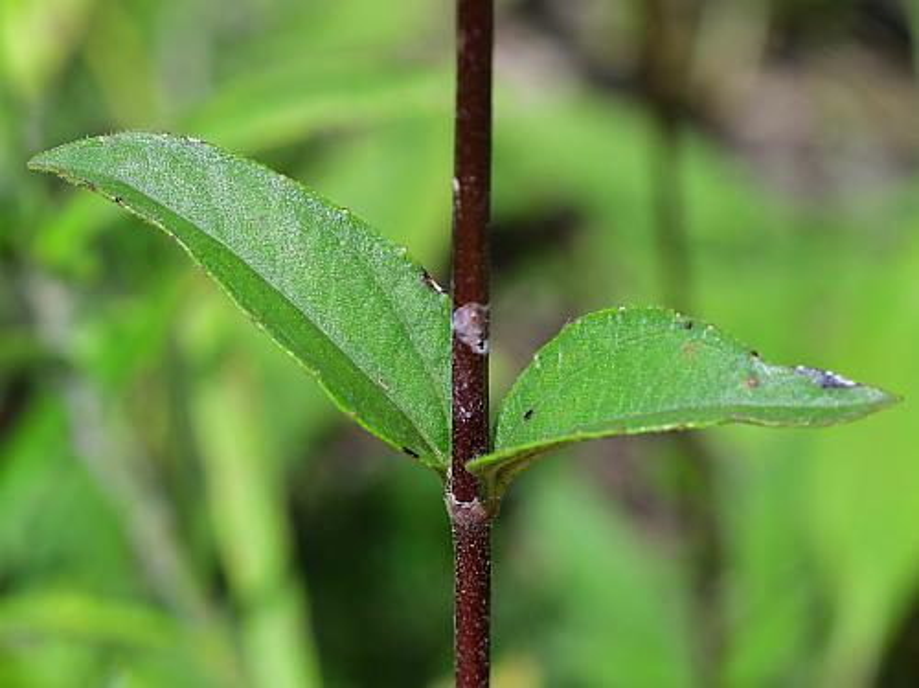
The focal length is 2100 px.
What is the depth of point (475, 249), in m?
0.189
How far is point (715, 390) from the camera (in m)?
0.191
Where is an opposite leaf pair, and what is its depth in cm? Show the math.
Pixel: (412, 317)
Endpoints: (37, 162), (868, 412)
Size in the image = sqrt((868 - 37)**2 + (412 - 162)**2) = 868 px
Actual size ~ 8.3 cm
Depth = focal length * actual size / size in the image = 2100 * 8.3 / 868 = 20.1 cm
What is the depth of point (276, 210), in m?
0.201
